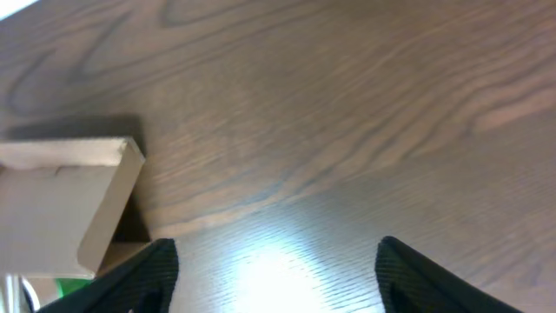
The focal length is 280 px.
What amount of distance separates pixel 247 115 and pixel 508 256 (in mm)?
334

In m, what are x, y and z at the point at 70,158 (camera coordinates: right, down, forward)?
(-0.258, 0.004, 0.352)

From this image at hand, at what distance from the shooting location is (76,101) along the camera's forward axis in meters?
0.36

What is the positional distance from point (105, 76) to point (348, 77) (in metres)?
0.30

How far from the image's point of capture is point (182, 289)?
359mm

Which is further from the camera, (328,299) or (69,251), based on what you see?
(328,299)

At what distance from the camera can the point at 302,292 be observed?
340 millimetres

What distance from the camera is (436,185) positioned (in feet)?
1.03

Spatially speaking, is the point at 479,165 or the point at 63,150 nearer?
the point at 479,165

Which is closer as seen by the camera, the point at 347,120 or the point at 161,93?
the point at 347,120

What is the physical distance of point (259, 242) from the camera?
1.124 feet

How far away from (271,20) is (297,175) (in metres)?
0.18

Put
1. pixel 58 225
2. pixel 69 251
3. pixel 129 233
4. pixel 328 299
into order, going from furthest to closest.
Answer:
1. pixel 129 233
2. pixel 328 299
3. pixel 58 225
4. pixel 69 251

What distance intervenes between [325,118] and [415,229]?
16.4 centimetres

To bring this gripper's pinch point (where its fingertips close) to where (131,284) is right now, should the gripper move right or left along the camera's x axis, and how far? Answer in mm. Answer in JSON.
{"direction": "left", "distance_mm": 35}

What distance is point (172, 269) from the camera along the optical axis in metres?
0.09

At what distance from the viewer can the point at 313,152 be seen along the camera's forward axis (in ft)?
1.08

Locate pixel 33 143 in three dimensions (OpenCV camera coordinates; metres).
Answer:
(-0.296, -0.014, 0.342)

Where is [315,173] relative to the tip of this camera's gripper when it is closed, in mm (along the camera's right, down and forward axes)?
(47, -14, 235)

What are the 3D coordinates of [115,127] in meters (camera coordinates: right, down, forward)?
(-0.204, -0.035, 0.356)

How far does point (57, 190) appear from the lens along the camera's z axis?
1.082 ft

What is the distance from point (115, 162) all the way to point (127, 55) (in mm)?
133

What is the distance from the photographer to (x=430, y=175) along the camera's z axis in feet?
1.03

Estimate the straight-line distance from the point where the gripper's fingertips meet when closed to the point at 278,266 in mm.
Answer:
267

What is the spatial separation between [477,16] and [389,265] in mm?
335

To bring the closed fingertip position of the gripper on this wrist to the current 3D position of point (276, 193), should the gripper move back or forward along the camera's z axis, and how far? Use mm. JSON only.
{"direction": "forward", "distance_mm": 242}

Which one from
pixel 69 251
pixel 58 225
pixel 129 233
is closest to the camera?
pixel 69 251
